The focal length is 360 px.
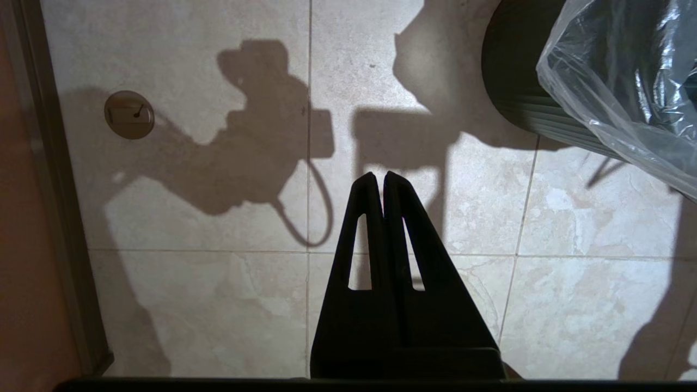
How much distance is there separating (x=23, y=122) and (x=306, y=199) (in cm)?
32.1

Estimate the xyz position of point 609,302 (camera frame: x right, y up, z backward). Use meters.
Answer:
(0.417, -0.162, -0.543)

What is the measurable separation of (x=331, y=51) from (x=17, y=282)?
44.1cm

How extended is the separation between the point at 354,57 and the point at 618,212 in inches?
17.15

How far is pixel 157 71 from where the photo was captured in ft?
1.393

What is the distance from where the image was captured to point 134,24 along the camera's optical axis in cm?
40.9

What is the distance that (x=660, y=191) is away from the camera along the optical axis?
494 millimetres

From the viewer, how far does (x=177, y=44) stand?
41.7cm

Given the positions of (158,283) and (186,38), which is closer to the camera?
(186,38)

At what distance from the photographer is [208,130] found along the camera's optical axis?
1.466ft

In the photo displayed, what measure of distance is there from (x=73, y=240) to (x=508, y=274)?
60.3 centimetres

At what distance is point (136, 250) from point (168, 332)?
137 millimetres

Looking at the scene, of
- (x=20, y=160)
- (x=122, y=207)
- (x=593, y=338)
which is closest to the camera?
(x=20, y=160)

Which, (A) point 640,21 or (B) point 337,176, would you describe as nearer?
(A) point 640,21

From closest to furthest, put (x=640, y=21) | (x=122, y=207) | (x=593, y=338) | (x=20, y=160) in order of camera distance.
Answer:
(x=640, y=21), (x=20, y=160), (x=122, y=207), (x=593, y=338)

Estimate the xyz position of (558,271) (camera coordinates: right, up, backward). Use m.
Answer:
(0.324, -0.109, -0.524)

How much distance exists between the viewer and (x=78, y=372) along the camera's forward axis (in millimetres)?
487

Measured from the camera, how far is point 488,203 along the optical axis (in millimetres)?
490

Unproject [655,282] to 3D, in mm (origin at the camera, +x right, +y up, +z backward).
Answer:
(485, -129, -536)

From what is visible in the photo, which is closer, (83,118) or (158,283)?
(83,118)

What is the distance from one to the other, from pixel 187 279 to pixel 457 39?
485 mm

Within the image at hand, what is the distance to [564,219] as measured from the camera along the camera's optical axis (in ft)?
1.644

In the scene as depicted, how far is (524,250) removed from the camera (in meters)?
0.512
